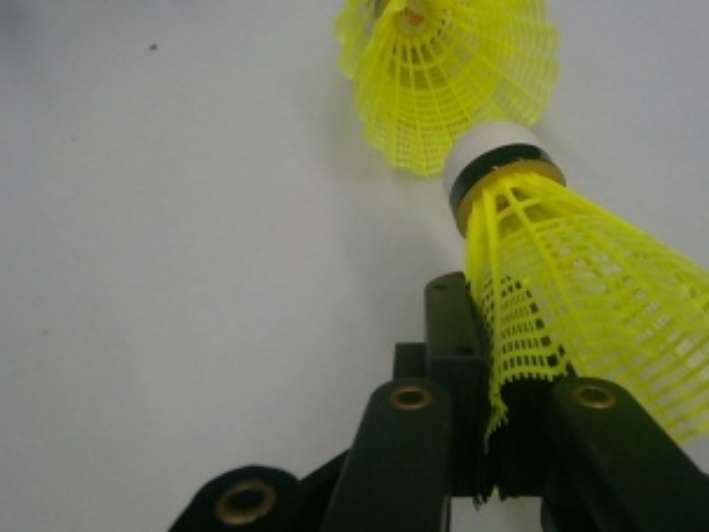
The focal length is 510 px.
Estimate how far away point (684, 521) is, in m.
0.05
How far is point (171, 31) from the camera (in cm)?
21.0
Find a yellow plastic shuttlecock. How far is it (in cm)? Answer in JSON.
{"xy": [450, 66], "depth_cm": 19.0}
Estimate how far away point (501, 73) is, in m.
0.18
